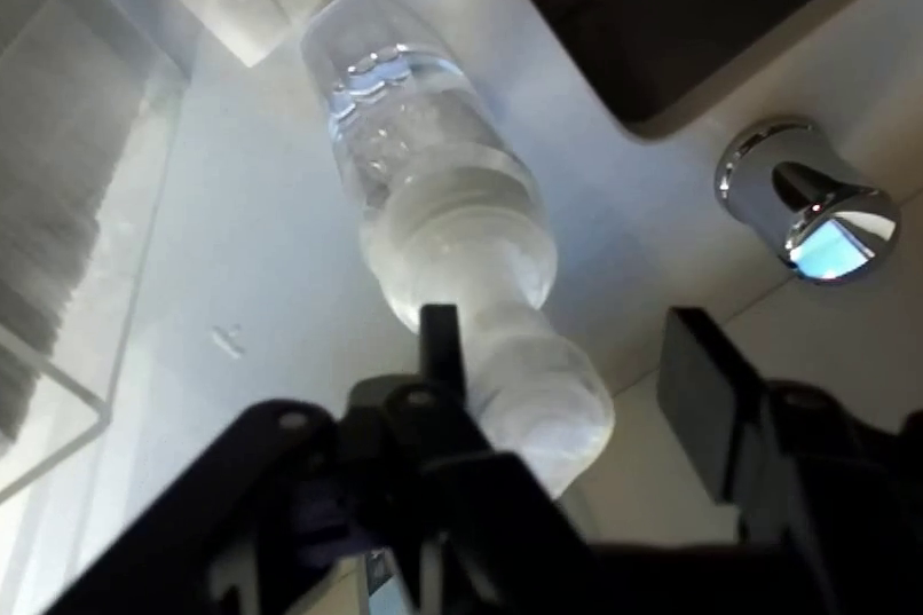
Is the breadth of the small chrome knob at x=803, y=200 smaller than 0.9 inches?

no

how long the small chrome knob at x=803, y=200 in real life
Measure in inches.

2.8 inches

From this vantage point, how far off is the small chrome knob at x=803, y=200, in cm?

29.2 centimeters

